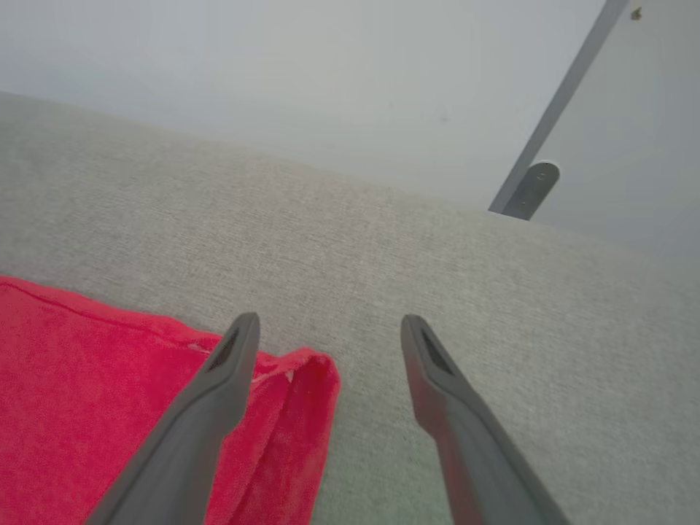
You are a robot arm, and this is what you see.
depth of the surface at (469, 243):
10 in
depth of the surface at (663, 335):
9 in
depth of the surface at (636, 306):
9 in
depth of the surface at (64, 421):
6 in
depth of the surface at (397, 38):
15 in
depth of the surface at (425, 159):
19 in
